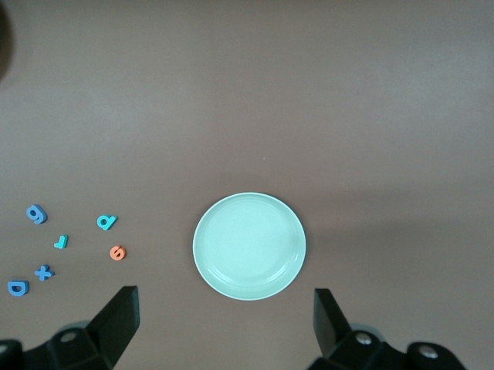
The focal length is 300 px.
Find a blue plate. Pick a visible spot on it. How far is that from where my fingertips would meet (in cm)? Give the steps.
Where the fingertips would meet: pixel (229, 294), depth ≈ 16.4 cm
Blue plate: pixel (249, 238), depth ≈ 54.2 cm
Ahead = object depth - fingertip depth = 54.2 - 16.4 = 37.8 cm
Right of the fingertips ≈ 1.2 cm
Down from the fingertips ≈ 3.5 cm
Distance = √(ahead² + right² + down²) = √(37.8² + 1.2² + 3.5²) = 38.0 cm
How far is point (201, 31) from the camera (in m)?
0.488
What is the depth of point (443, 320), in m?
0.573
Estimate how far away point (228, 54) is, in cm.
49.4
